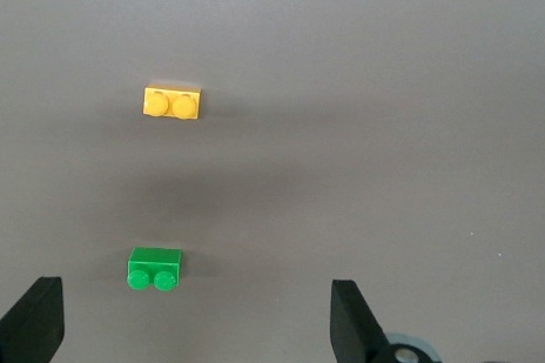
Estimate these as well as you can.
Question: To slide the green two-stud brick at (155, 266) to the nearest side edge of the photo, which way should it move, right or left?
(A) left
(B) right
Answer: A

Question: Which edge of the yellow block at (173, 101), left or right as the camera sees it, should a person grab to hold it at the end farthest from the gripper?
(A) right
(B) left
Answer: B

